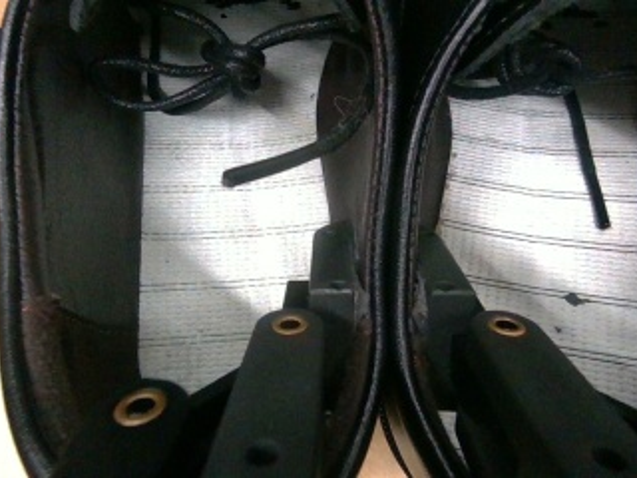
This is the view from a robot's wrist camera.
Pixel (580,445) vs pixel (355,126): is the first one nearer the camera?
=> yes
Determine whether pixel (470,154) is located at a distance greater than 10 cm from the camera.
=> yes
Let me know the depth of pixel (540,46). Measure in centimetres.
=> ~17.0 cm
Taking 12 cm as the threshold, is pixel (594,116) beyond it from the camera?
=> yes
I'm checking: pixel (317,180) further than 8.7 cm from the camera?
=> yes
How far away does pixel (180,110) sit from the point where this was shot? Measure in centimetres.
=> ~17.5 cm
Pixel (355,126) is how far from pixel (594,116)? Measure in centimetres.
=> ~11.4 cm
